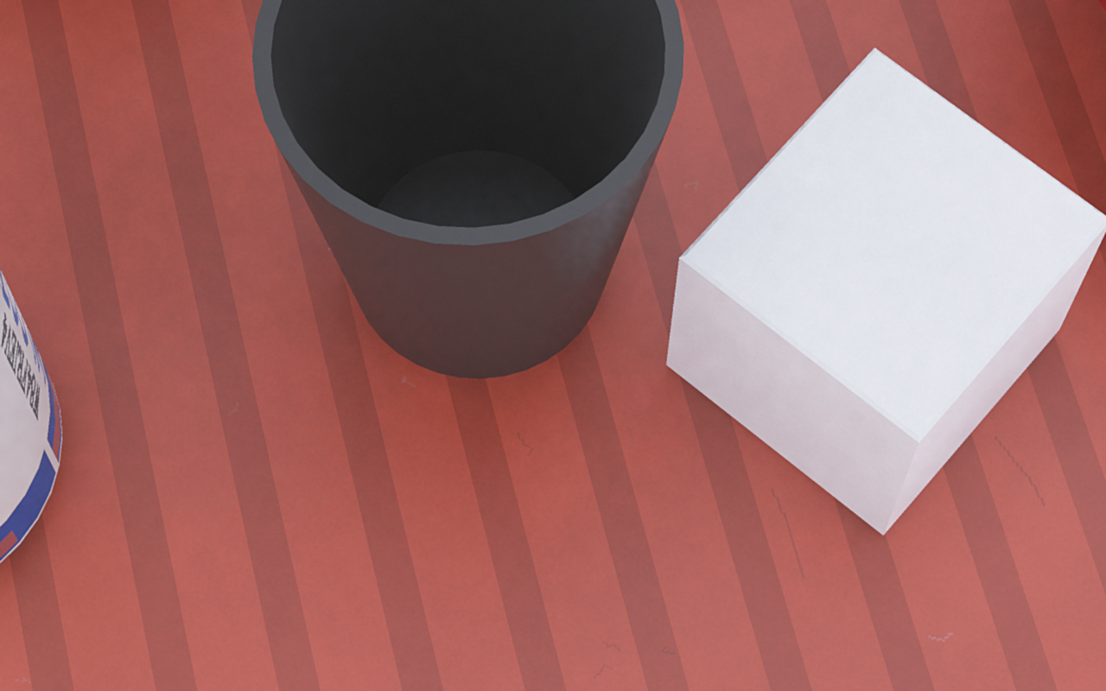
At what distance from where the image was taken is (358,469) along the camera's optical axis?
46.9cm

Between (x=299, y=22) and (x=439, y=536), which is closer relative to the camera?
(x=299, y=22)

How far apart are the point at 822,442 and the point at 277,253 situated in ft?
0.36

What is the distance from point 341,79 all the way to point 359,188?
0.03m

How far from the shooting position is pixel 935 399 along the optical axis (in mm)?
423

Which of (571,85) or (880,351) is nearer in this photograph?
(880,351)

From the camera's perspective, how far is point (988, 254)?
433mm

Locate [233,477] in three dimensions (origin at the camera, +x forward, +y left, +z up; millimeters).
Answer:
(469, 58, -24)

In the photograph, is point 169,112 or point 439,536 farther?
point 169,112

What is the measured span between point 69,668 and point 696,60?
0.17m

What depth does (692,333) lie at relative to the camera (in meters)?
0.46

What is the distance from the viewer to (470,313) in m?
0.43

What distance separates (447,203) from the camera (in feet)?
1.59

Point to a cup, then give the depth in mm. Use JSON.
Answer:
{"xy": [471, 158], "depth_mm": 490}

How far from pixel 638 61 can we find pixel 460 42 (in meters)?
0.04

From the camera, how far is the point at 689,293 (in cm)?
44.2

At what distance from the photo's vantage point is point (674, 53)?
0.41 metres

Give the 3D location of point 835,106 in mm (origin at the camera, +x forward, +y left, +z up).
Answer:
(444, -49, 41)
